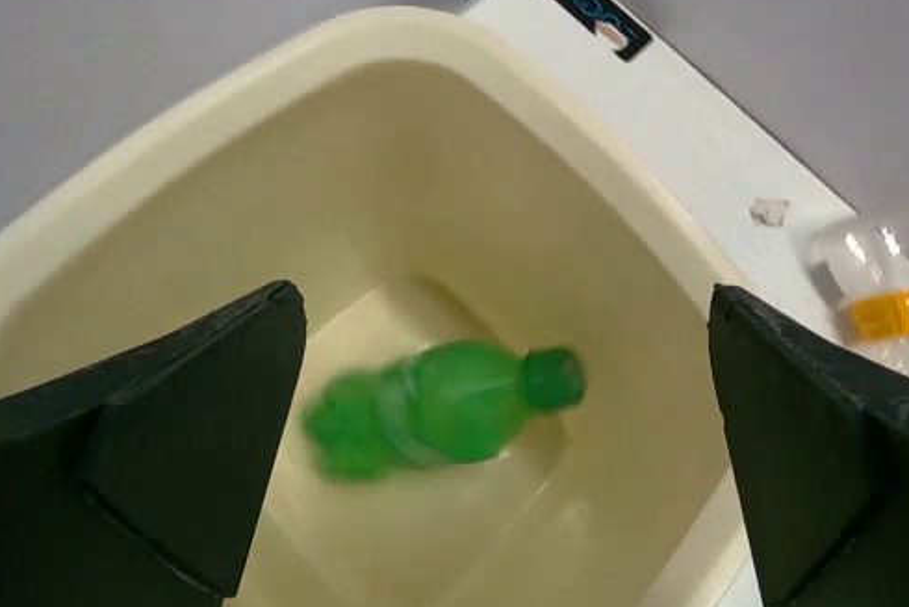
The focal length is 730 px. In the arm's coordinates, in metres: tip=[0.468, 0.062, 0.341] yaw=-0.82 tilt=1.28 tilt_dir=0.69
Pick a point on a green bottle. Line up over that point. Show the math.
Green bottle: at (451, 405)
Where the gripper would land: (430, 425)
Gap right in the image ~ 0.009 m
Gap up in the image ~ 0.008 m
Image right, in the arm's axes = (cos(yaw), sin(yaw)) = (cos(-0.82), sin(-0.82)) = (0.682, -0.731)
Image up, in the arm's axes = (-sin(yaw), cos(yaw)) = (0.731, 0.682)
Move = gap right * image right + gap up * image up = 0.009 * (0.682, -0.731) + 0.008 * (0.731, 0.682) = (0.012, -0.001) m
New position = tip + move = (0.468, 0.062) + (0.012, -0.001) = (0.480, 0.061) m
Length of the move = sqrt(0.012**2 + (-0.001)**2) = 0.012 m
Lined up already (within 0.02 m)? 0.012 < 0.02, so yes
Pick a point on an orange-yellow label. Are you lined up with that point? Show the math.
Orange-yellow label: at (900, 314)
Where the gripper would land: (430, 425)
Gap right in the image ~ 0.294 m
Gap up in the image ~ 0.080 m
Image right, in the arm's axes = (cos(yaw), sin(yaw)) = (cos(-0.82), sin(-0.82)) = (0.682, -0.731)
Image up, in the arm's axes = (-sin(yaw), cos(yaw)) = (0.731, 0.682)
Move = gap right * image right + gap up * image up = 0.294 * (0.682, -0.731) + 0.080 * (0.731, 0.682) = (0.259, -0.160) m
New position = tip + move = (0.468, 0.062) + (0.259, -0.160) = (0.727, -0.098) m
Length of the move = sqrt(0.259**2 + (-0.160)**2) = 0.304 m
Lined up (within 0.02 m)? 0.304 >= 0.02, so no
